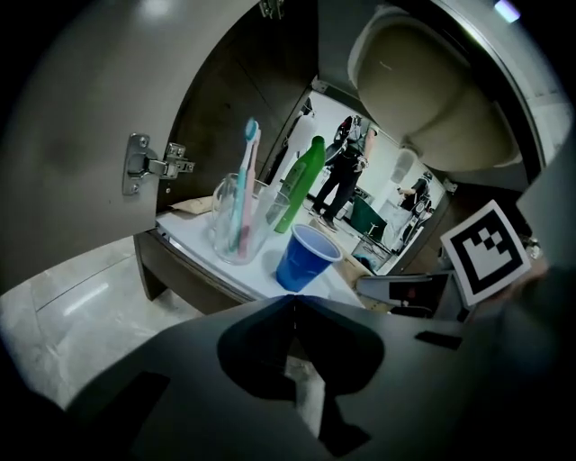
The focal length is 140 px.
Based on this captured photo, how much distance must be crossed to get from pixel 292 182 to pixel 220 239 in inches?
7.53

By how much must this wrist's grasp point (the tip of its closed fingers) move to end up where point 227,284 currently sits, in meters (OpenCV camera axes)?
(-0.083, 0.009, 0.033)

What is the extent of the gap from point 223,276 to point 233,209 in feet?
0.267

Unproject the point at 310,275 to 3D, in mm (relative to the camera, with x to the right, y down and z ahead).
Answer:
(23, 54, 157)

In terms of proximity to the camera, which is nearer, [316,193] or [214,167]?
[214,167]

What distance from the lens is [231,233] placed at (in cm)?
15.4

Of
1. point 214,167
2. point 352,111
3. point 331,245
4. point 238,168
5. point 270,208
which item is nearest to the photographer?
point 270,208

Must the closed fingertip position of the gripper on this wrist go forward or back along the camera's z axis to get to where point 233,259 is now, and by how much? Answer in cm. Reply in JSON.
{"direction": "forward", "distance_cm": 5.4}

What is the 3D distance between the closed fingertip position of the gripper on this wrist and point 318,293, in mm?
106

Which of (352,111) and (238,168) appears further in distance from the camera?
(352,111)

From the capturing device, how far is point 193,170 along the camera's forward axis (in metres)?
0.179

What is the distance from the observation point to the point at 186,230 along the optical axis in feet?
0.545

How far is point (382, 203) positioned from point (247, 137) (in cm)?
403.2

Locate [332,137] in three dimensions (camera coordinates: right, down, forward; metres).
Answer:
(1.064, -2.450, 3.085)

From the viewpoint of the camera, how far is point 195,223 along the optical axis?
0.609 feet

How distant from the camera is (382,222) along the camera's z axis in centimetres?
264.5

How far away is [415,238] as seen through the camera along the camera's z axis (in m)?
0.529

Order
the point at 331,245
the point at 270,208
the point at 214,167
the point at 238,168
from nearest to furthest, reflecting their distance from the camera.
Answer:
the point at 270,208, the point at 331,245, the point at 214,167, the point at 238,168

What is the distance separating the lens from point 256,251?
7.15 inches

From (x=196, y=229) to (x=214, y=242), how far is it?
1.82 inches

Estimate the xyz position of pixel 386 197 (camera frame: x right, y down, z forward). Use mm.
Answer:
(2541, -890, 3183)

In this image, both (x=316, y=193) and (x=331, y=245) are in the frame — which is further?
(x=316, y=193)

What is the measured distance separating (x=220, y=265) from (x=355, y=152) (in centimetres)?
178.1

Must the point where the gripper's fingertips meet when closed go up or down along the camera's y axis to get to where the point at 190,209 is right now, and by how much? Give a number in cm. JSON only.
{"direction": "up", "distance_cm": 8.7}

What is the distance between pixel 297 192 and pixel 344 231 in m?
1.942

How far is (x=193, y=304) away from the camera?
0.155 m

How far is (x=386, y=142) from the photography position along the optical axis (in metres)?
2.898
